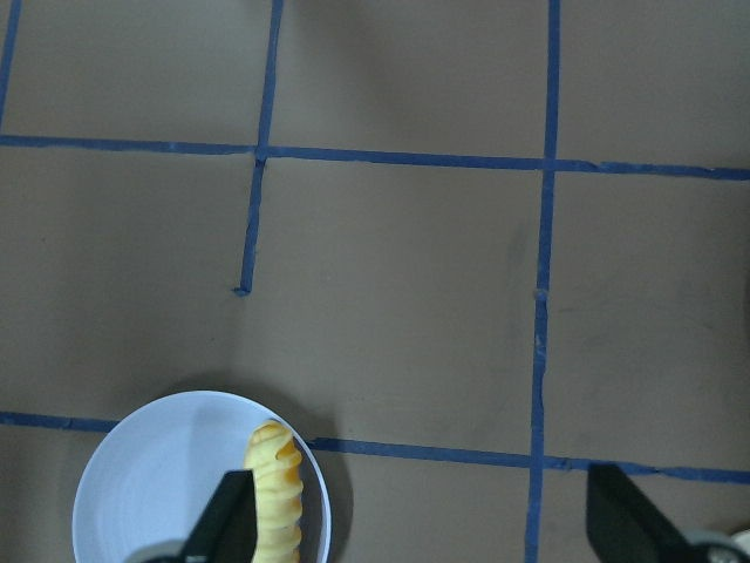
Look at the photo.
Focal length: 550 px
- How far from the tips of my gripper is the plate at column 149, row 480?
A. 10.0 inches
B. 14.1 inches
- B
